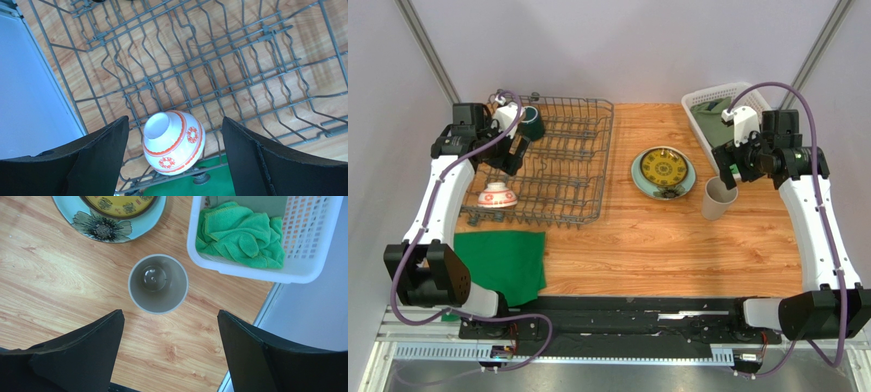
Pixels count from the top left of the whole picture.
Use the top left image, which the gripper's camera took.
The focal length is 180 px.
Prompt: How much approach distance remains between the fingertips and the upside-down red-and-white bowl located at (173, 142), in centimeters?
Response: It's 3.6 centimetres.

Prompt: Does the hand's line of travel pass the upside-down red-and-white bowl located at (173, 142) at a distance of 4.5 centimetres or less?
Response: nope

